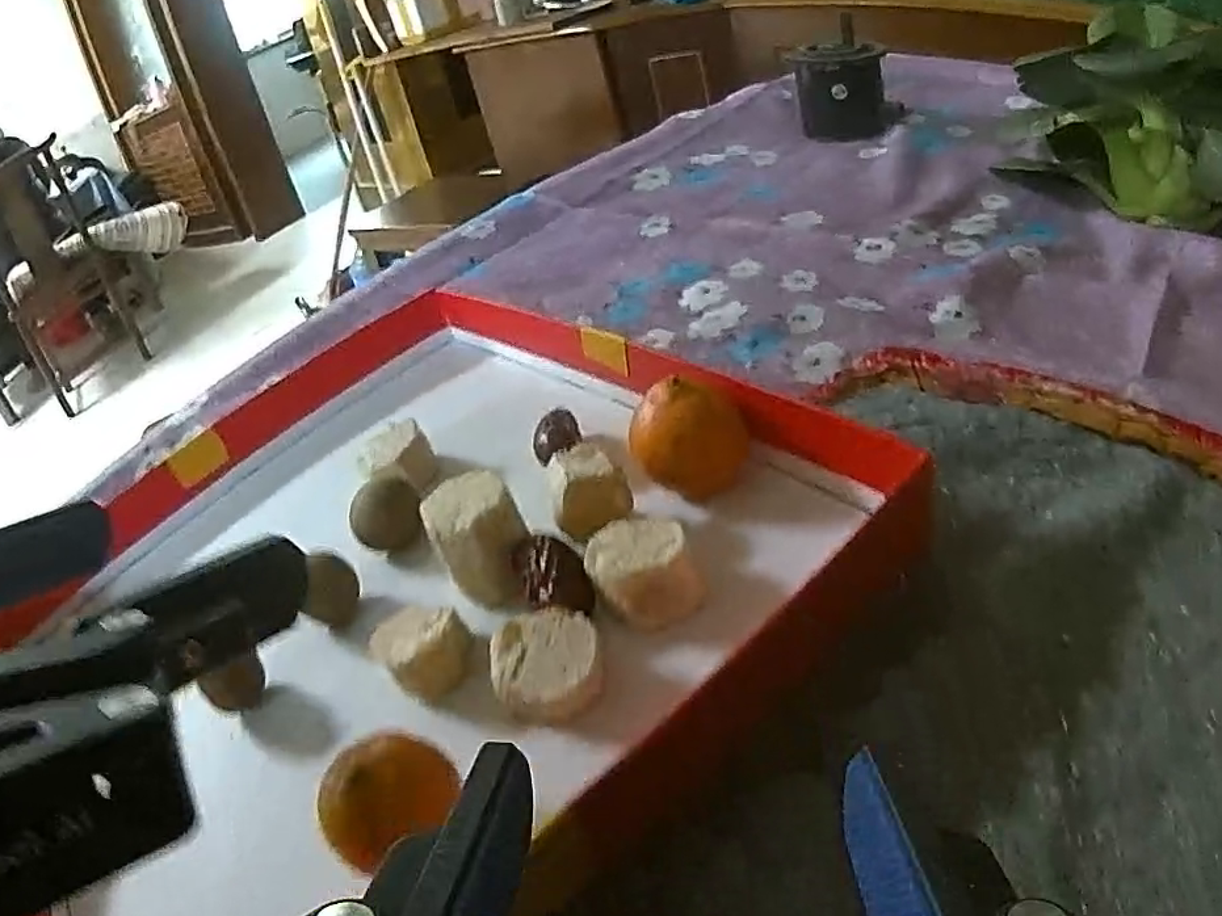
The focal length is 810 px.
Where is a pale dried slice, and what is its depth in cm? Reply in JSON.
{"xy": [547, 656], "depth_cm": 18.7}
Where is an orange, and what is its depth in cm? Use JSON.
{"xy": [387, 786], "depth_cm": 15.6}
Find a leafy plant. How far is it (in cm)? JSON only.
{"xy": [1175, 122], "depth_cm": 28.4}
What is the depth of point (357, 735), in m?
0.197
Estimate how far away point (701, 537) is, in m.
0.227
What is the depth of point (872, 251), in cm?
34.8
